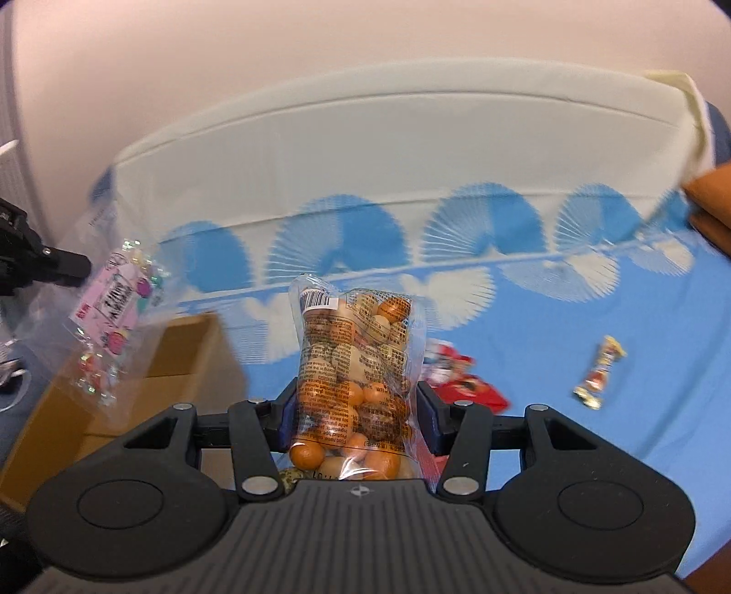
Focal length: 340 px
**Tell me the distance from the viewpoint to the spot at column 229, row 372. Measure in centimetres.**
Its depth is about 41.9 centimetres.

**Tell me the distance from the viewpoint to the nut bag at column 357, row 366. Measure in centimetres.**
Its depth is about 13.3 centimetres.

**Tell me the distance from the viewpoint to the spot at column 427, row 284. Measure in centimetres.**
Its depth is about 61.8 centimetres.

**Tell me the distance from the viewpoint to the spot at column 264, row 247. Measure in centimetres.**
Its depth is about 63.4 centimetres.

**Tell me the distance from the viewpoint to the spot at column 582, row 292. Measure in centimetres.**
Its depth is about 52.6 centimetres.

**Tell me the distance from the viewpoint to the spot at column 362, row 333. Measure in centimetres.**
Its depth is about 14.5 centimetres.

